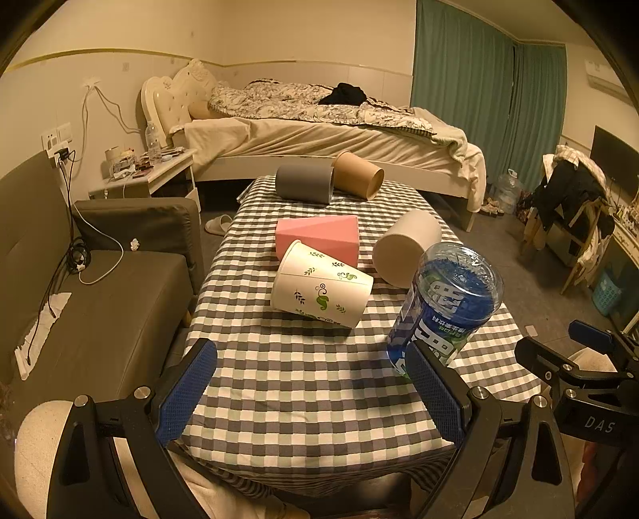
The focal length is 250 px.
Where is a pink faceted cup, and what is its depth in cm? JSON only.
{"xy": [319, 236], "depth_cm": 26.8}
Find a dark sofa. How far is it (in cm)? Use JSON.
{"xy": [112, 303], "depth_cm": 47.8}
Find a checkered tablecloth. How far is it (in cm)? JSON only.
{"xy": [303, 383], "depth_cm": 18.9}
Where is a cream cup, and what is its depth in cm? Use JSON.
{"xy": [403, 248], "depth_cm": 25.1}
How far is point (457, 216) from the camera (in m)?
1.55
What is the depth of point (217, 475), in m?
0.14
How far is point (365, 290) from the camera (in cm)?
20.6
